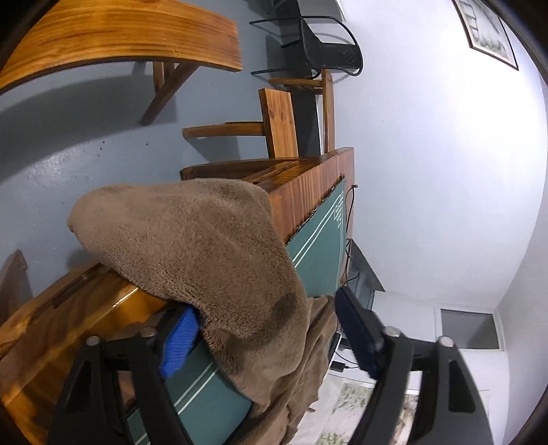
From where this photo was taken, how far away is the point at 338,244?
0.47 m
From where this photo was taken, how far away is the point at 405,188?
1.57 m
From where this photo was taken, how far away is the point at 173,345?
0.07 m
